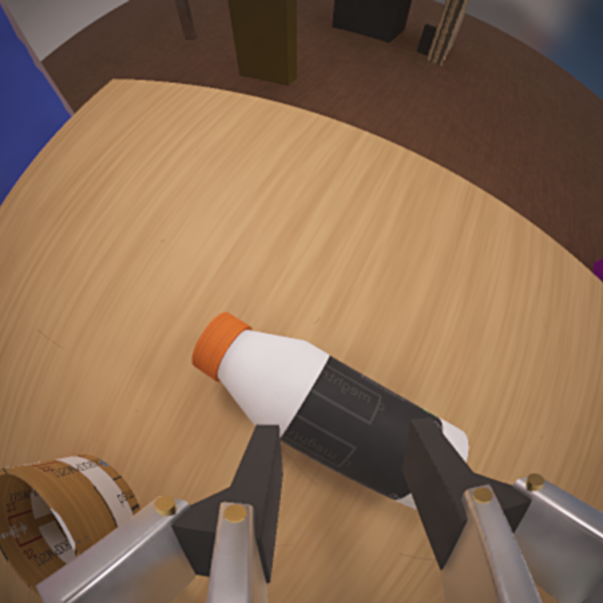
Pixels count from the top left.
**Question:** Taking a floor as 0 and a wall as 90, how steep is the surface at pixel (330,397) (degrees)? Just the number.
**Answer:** 14

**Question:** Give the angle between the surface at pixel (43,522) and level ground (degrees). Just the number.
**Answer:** 90

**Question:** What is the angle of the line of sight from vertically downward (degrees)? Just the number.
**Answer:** 17

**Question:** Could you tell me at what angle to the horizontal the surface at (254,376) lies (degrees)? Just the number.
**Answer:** 22

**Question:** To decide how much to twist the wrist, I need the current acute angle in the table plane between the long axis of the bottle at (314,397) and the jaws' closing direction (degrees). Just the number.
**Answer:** 31

